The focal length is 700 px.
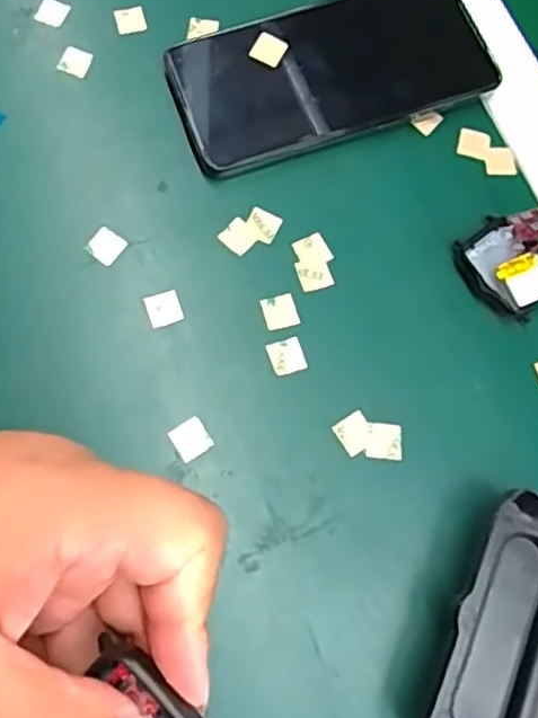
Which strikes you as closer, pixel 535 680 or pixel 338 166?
pixel 535 680

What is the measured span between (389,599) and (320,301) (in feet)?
0.435

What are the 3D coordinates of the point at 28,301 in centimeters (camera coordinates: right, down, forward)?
(-11.5, -2.8, 32.3)

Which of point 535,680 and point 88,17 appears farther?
point 88,17

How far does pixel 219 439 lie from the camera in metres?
0.323

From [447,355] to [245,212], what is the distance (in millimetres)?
118

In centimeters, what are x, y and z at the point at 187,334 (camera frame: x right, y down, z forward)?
(-3.9, -1.2, 33.1)

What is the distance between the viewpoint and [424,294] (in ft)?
1.155

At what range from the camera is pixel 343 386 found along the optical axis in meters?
0.336

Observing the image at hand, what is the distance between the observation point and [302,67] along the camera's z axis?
35.7cm

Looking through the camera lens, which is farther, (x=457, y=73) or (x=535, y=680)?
(x=457, y=73)

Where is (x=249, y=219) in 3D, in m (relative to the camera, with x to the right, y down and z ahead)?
(-0.010, -0.070, 0.345)

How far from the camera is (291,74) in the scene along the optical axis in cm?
35.6

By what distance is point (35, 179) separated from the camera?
33.2cm

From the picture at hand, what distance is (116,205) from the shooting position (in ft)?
1.101

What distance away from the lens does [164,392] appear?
1.059 ft

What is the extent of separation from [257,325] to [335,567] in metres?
0.111

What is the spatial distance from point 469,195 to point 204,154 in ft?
0.451

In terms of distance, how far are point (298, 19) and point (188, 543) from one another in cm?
29.2

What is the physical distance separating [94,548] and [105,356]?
0.165 metres

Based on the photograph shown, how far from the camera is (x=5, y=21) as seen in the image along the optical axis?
1.134 feet
